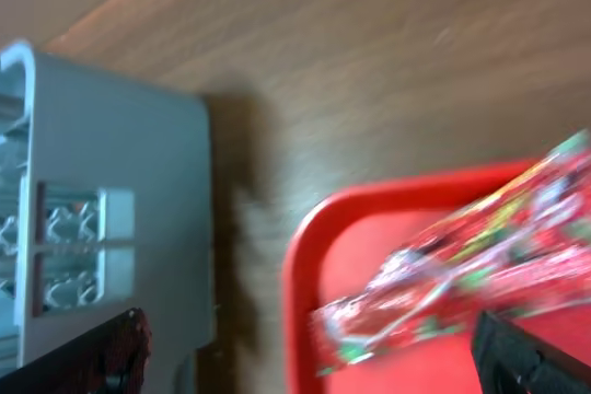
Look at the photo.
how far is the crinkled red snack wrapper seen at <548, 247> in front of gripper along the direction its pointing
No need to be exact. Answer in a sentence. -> For the fingertips to be even with the crinkled red snack wrapper seen at <548, 247>, the arm must advance 4 centimetres.
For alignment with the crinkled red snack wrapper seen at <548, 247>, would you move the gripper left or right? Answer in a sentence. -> With the gripper as reference, the crinkled red snack wrapper seen at <548, 247> sits to the right.
